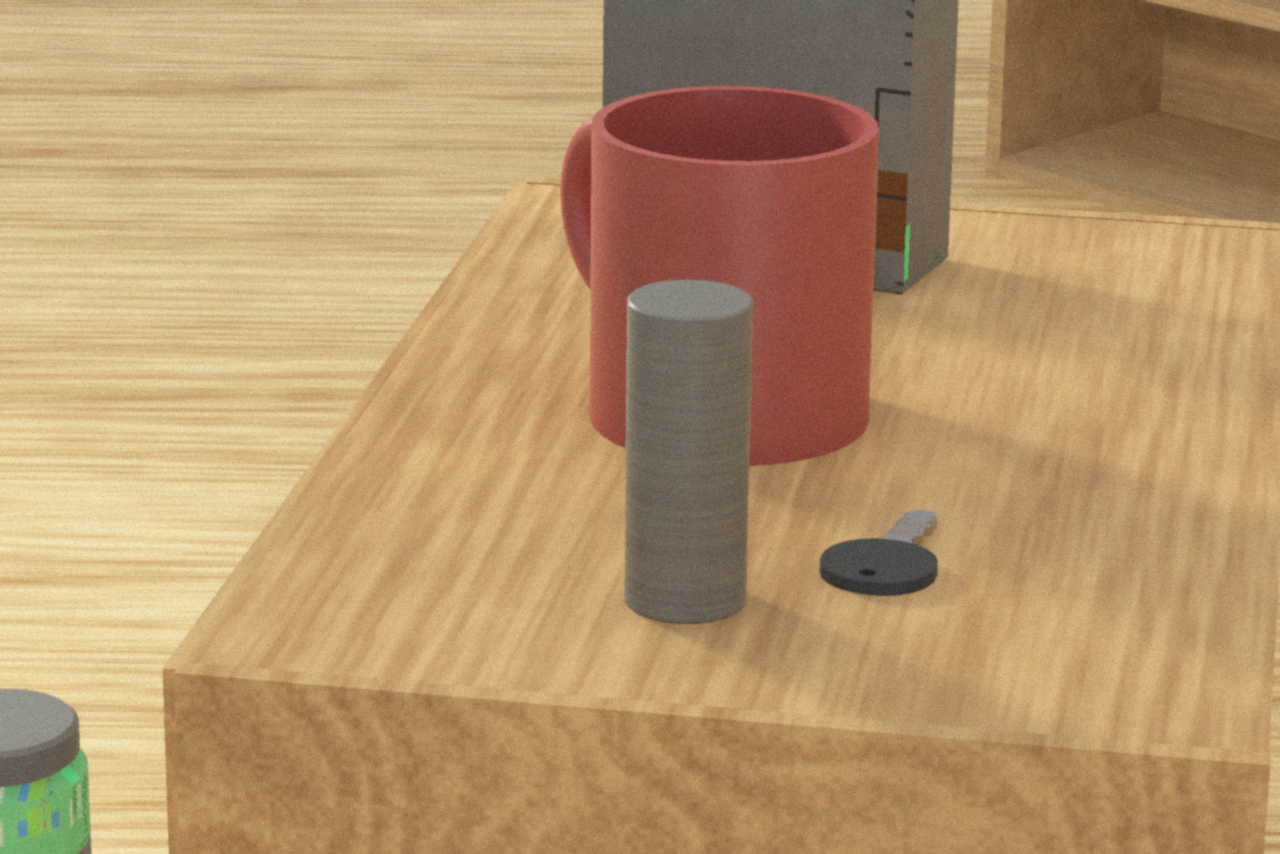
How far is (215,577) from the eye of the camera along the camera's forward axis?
1.928 meters

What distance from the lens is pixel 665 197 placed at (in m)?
0.928

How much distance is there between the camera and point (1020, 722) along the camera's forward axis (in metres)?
0.808

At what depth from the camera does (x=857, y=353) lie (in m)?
0.956

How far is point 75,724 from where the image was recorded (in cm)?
149.4

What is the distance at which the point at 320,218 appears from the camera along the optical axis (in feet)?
8.175

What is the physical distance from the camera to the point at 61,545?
1.966 meters

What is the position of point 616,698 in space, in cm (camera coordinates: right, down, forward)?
(-0.5, 5.7, 81.6)

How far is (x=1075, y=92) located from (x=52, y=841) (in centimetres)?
132.0

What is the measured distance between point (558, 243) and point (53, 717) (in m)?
0.464

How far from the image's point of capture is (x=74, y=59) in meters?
2.853

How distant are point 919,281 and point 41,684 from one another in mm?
820

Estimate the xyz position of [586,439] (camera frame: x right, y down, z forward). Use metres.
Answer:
(-0.013, 0.003, 0.963)

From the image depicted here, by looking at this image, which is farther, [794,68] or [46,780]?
[46,780]

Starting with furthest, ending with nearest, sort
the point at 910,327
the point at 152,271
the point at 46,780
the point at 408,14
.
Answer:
the point at 408,14 → the point at 152,271 → the point at 46,780 → the point at 910,327

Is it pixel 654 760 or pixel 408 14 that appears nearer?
pixel 654 760

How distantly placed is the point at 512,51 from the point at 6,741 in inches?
58.05

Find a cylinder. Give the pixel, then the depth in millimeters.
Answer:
[687,450], 840 millimeters
